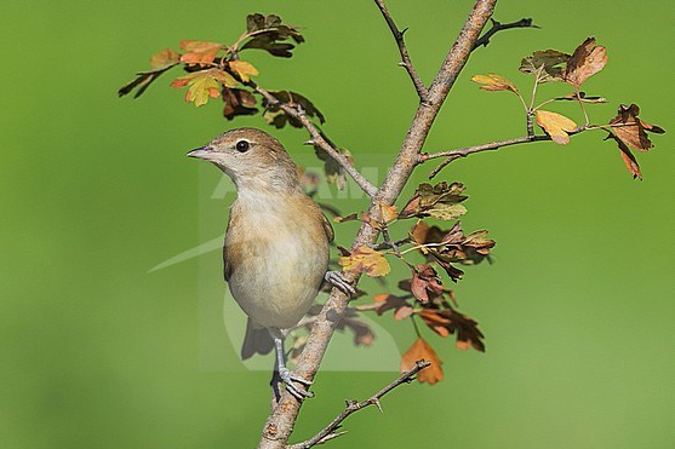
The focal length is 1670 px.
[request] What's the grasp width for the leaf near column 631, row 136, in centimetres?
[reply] About 1.9 cm
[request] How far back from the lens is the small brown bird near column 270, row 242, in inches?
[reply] About 27.0 in
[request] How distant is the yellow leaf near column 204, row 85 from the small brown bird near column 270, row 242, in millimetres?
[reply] About 92 mm
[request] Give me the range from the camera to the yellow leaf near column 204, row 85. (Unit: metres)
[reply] About 0.618 m
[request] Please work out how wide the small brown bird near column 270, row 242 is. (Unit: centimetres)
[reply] About 4.4 cm
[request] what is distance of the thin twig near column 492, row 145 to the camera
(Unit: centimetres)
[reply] About 60.1 cm
